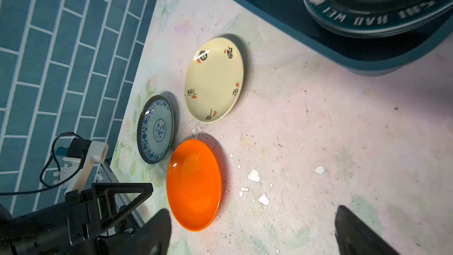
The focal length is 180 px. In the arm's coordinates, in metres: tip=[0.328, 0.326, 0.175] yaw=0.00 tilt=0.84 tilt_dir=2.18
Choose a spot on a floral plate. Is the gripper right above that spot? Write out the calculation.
Floral plate: at (156, 128)
Spot straight below the gripper: (317, 177)
Offset right in the picture ≈ -0.374 m
Offset up in the picture ≈ 0.079 m
Picture right, in the arm's axes = (cos(yaw), sin(yaw)) = (cos(0.00), sin(0.00)) = (1.000, 0.000)
Picture up, in the arm's axes = (-sin(yaw), cos(yaw)) = (0.000, 1.000)
Move = offset right × picture right + offset up × picture up = -0.374 × (1.000, 0.000) + 0.079 × (0.000, 1.000) = (-0.374, 0.079) m
Target = tip + move = (0.328, 0.326) + (-0.374, 0.079) = (-0.046, 0.405) m
Distance to move = √((-0.374)² + 0.079²) = 0.382 m
Lined up (within 0.02 m)? 0.382 ≥ 0.02, so no
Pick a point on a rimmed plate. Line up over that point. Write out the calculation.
Rimmed plate: at (376, 19)
Spot straight below the gripper: (317, 177)
Offset right in the picture ≈ 0.077 m
Offset up in the picture ≈ 0.155 m
Picture right, in the arm's axes = (cos(yaw), sin(yaw)) = (cos(0.00), sin(0.00)) = (1.000, 0.000)
Picture up, in the arm's axes = (-sin(yaw), cos(yaw)) = (0.000, 1.000)
Move = offset right × picture right + offset up × picture up = 0.077 × (1.000, 0.000) + 0.155 × (0.000, 1.000) = (0.077, 0.155) m
Target = tip + move = (0.328, 0.326) + (0.077, 0.155) = (0.405, 0.481) m
Distance to move = √(0.077² + 0.155²) = 0.173 m
Lined up before moving (within 0.02 m)? 0.173 ≥ 0.02, so no
